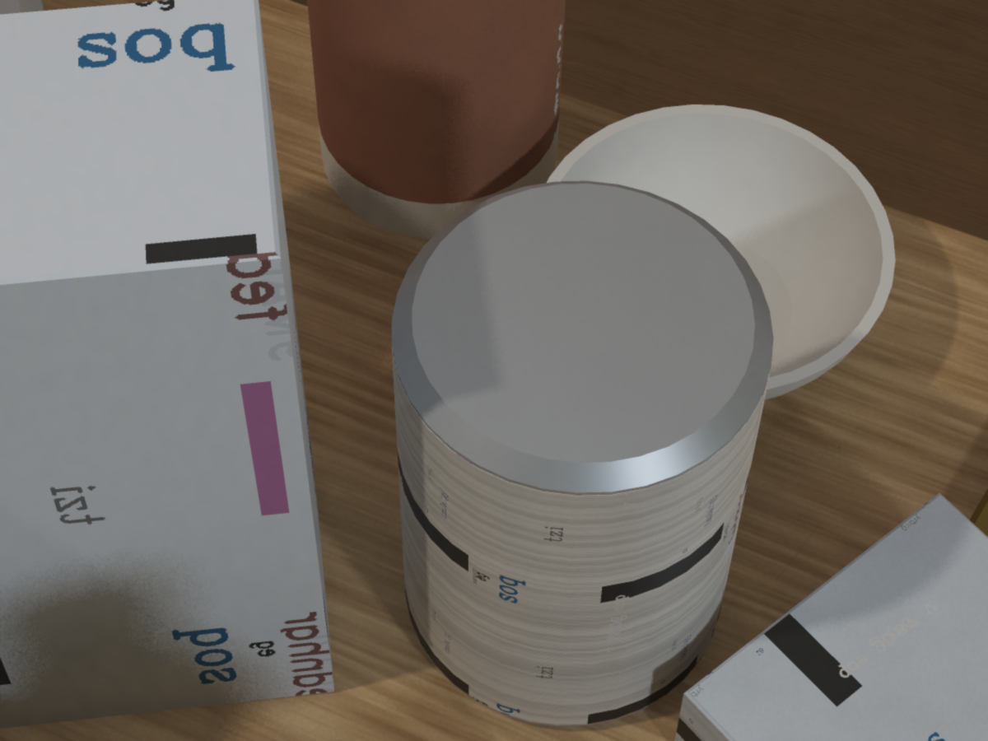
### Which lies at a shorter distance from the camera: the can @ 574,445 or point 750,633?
The can @ 574,445 is closest.

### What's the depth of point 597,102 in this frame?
Approximately 1.814 m.

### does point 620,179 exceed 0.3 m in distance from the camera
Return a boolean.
True

